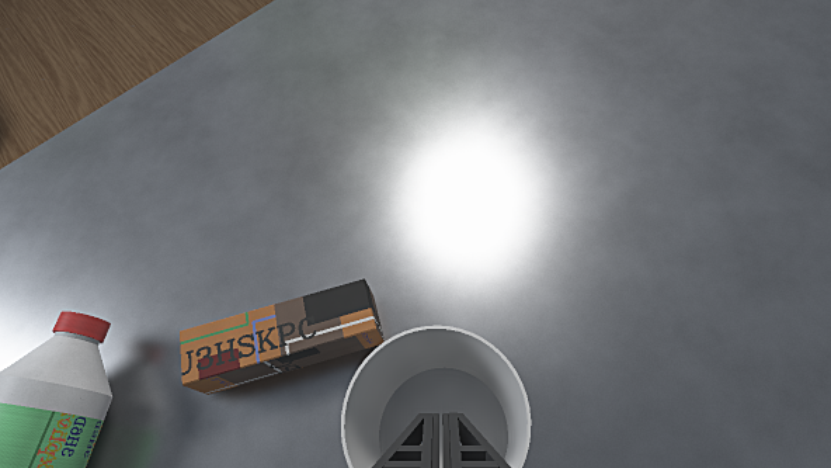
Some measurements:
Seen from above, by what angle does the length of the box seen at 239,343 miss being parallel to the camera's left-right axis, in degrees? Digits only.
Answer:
15
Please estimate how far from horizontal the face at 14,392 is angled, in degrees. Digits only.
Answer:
6
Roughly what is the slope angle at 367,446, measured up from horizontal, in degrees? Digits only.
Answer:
84
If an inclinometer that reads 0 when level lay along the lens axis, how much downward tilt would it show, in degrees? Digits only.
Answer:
62
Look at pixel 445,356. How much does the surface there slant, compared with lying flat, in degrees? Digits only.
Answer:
83
